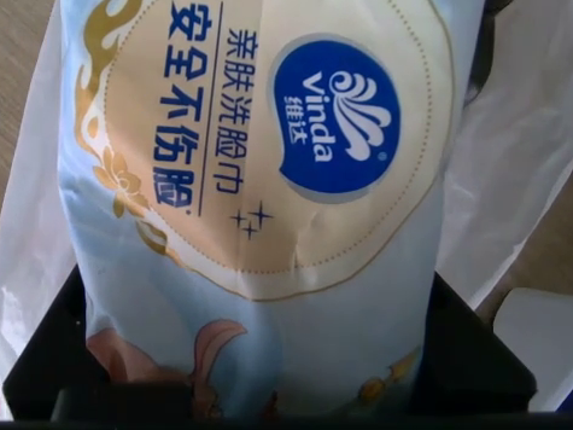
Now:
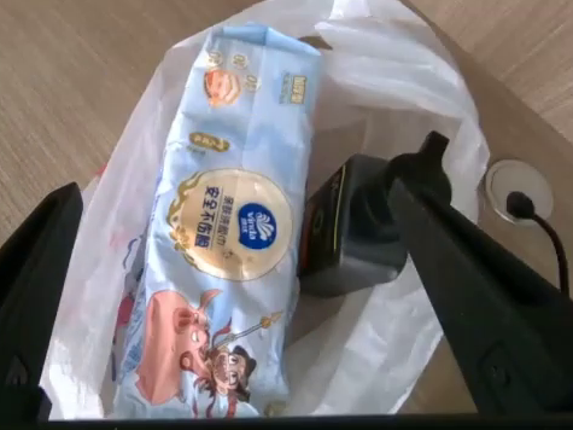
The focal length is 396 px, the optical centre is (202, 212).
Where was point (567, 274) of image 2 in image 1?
out of view
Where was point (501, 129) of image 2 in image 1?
out of view
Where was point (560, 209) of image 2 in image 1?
out of view
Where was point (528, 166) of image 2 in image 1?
out of view
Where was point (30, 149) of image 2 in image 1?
out of view
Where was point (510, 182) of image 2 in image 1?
out of view
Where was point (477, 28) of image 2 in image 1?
out of view
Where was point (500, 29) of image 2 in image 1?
out of view
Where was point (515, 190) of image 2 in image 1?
out of view
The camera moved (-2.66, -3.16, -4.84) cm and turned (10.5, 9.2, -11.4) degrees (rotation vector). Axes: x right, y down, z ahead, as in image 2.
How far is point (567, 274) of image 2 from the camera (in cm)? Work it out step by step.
Same point in image 1: out of view, so can't triangulate
Depth: about 27.2 cm
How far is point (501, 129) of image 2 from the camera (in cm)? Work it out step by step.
Same point in image 1: out of view, so can't triangulate
Depth: about 30.2 cm
